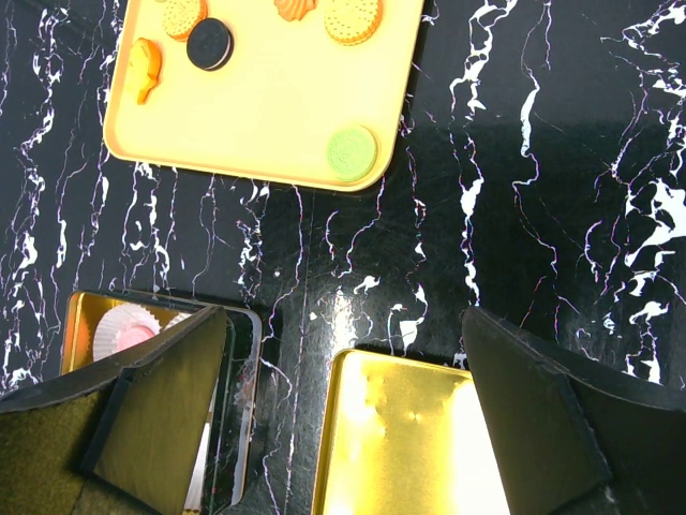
1. In this wrist-camera shot, is the orange tray at (258, 117) to the right or the left of the orange fish-shaped cookie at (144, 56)?
Right.
2. hey, in this photo is the orange tray at (258, 117) on the left or right side of the gold metal tin at (405, 450)?
Left.
3. To drag the gold metal tin at (405, 450) across to the orange fish-shaped cookie, does it go up or down in the image?
Up.
4. Up or down in the image: which way must the orange tray at (258, 117) move to reach the gold metal tin at (405, 450)?
Down.
5. Is a 0.2 metres forward movement of the gripper going to overshoot the orange fish-shaped cookie with the fingertips? (Y/N)
N.
